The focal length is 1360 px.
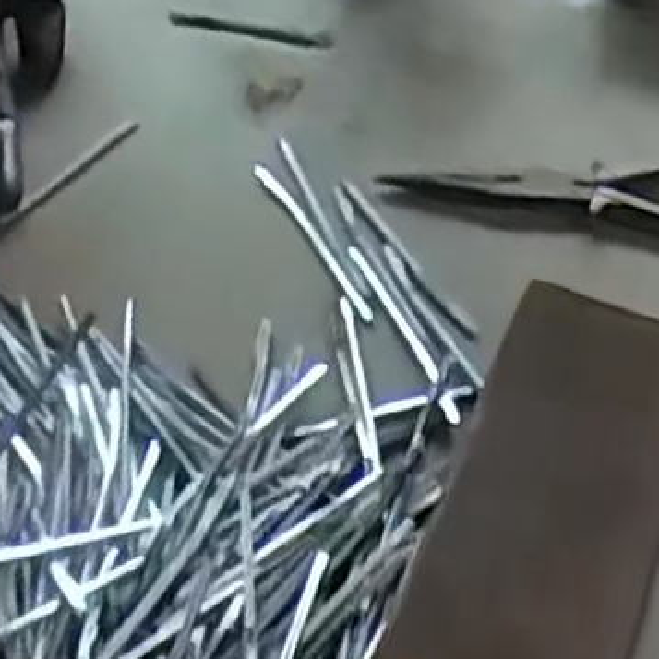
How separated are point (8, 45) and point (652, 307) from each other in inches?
13.78

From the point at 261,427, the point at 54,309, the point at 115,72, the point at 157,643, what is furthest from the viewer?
the point at 115,72

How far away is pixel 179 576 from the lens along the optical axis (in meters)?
0.511

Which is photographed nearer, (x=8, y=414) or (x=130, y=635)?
(x=130, y=635)

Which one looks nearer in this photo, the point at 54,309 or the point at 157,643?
the point at 157,643

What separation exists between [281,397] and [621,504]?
14.3 cm

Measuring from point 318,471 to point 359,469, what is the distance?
0.93 inches

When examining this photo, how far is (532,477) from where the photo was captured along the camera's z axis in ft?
1.676

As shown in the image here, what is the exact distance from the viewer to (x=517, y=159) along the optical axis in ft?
2.023

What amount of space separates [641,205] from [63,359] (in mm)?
263

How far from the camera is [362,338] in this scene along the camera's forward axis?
1.892 ft

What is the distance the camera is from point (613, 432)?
521 mm

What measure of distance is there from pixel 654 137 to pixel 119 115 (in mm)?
263

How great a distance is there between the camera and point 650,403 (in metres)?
0.532

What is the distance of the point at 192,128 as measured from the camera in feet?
2.189

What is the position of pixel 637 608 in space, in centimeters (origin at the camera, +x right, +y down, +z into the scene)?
(11.4, 10.3, 50.0)

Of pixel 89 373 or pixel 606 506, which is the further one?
pixel 89 373

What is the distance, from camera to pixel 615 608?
500 mm

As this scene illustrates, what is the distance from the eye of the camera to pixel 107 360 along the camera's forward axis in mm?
589

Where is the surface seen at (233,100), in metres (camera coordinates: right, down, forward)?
(-0.048, -0.114, 0.678)

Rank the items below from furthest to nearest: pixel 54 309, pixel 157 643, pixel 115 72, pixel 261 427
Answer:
1. pixel 115 72
2. pixel 54 309
3. pixel 261 427
4. pixel 157 643

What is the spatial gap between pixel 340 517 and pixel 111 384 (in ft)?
0.400

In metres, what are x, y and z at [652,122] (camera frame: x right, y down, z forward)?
(0.152, -0.097, 0.625)
